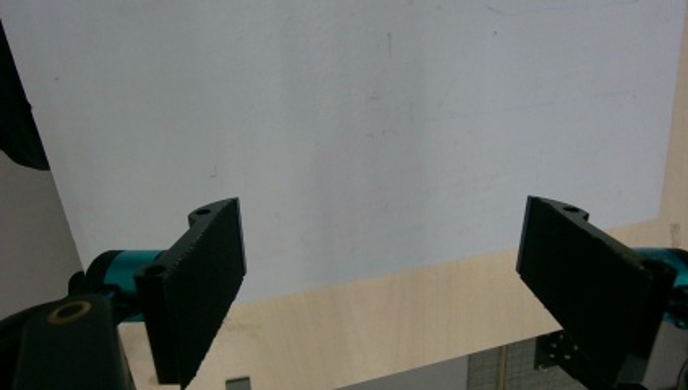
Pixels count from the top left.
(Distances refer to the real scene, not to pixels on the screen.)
**Distance from the spot at (317,39) to the spot at (286,17)? Roughly is fine. Reply in plain English.**
Around 25mm, point to point.

**Distance from the spot at (550,138) to the spot at (541,272)? Roughly is fine. Reply in plain English.**
Around 249mm, point to point.

**Distance from the spot at (174,294) to the spot at (635,173)? Roughly is fine. Reply in plain English.**
Around 401mm, point to point.

**Given the spot at (541,272) and the spot at (286,17), return the one farther from the camera. Reply in plain English.**
Looks like the spot at (286,17).

**Which is farther away in this picture, the spot at (317,39) or the spot at (635,173)? Reply in plain English.**
It's the spot at (635,173).

**I need to know which is nearer the camera, the spot at (550,138) or the spot at (174,294). Reply in plain English.**
It looks like the spot at (174,294) is nearer.

